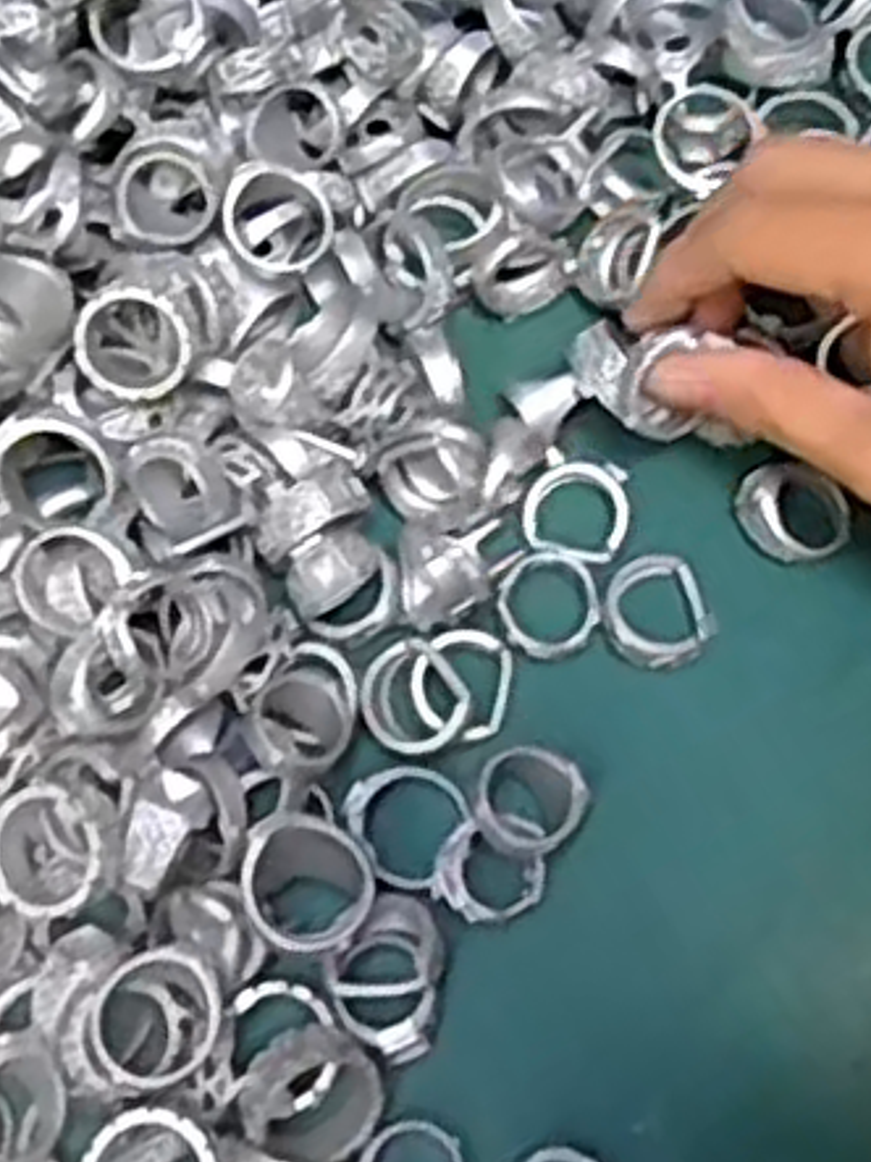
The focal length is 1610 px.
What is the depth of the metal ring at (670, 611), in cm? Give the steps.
Edge pixels: (659, 553), (659, 670)
Actual size ≈ 2.6 cm
Size in the image = 670 - 553 = 117 px
Depth = focal length × actual size / size in the image = 1610 × 2.6 / 117 = 35.8 cm
